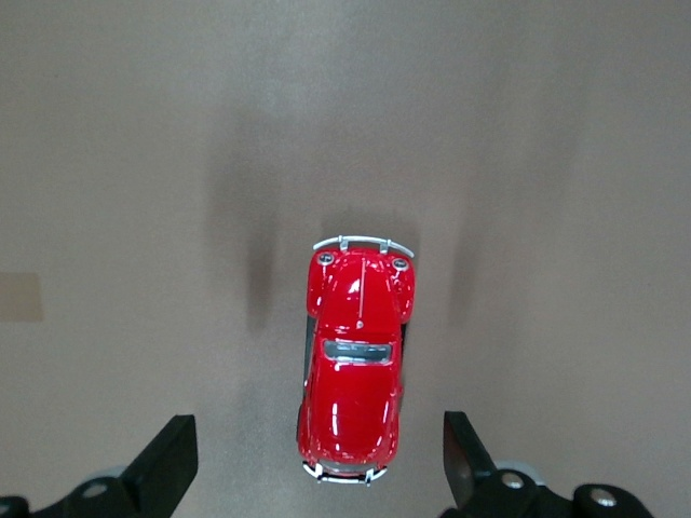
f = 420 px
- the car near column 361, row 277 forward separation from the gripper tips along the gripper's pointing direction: 13 mm
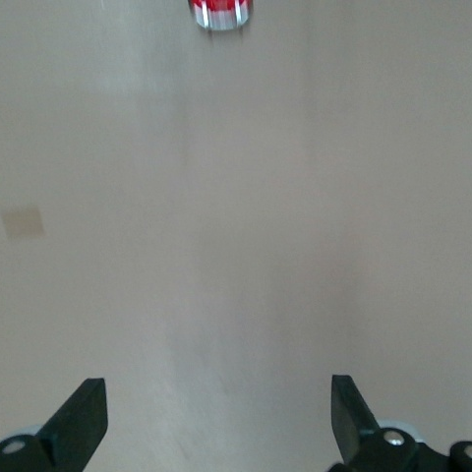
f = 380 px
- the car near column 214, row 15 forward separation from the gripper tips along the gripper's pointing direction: 146 mm
